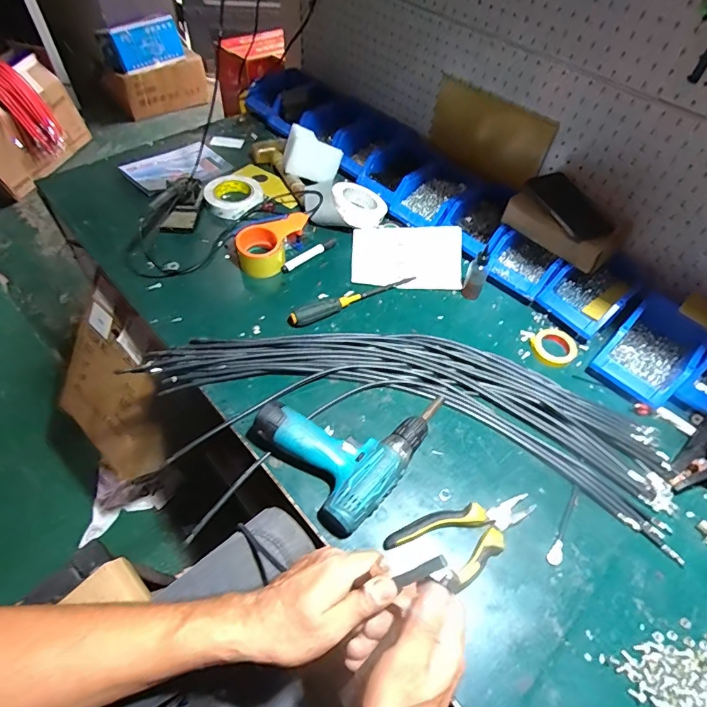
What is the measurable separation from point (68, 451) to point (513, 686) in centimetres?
131.1

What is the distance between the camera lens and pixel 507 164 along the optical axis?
1052 mm

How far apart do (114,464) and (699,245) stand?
1.175 metres

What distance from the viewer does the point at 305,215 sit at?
0.848m

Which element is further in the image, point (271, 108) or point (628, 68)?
point (271, 108)

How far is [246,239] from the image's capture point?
805 mm

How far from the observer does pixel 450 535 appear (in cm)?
55.2

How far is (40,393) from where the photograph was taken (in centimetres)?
137.4

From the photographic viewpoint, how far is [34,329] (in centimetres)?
154.4

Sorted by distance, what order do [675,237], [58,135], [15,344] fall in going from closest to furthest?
[675,237] → [15,344] → [58,135]

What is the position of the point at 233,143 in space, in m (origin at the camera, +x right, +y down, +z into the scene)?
(-0.304, -0.530, 1.078)

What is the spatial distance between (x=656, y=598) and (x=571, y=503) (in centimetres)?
13.5

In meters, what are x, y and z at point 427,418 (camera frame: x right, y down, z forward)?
(0.109, 0.095, 0.625)

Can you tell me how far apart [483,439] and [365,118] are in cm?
81.9

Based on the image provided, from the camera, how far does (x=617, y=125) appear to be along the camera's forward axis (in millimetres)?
698

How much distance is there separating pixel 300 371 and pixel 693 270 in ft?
2.243

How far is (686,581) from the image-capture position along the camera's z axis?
1.750ft

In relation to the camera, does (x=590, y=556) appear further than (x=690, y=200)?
No

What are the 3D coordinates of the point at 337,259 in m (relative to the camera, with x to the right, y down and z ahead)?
(-0.032, -0.186, 0.846)

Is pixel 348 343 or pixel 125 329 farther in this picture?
pixel 125 329

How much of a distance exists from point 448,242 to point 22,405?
1392mm

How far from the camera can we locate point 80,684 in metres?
0.316

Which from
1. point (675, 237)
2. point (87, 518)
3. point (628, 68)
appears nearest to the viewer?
point (628, 68)
